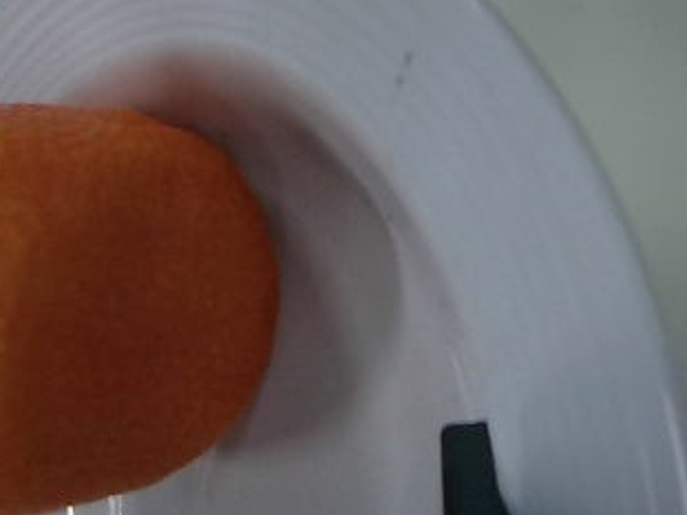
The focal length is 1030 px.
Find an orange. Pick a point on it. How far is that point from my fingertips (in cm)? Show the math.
Where the fingertips would meet: pixel (508, 489), depth ≈ 16.0 cm
Orange: pixel (43, 297), depth ≈ 15.3 cm
Ahead = object depth - fingertip depth = 15.3 - 16.0 = -0.7 cm
Right of the fingertips ≈ -7.0 cm
Down from the fingertips ≈ -3.1 cm
Distance = √(ahead² + right² + down²) = √((-0.7)² + (-7.0)² + (-3.1)²) = 7.7 cm
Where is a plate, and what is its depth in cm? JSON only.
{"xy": [464, 284], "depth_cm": 12.0}
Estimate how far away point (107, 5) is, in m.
0.168
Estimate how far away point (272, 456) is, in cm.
18.3
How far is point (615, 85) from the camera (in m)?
0.213
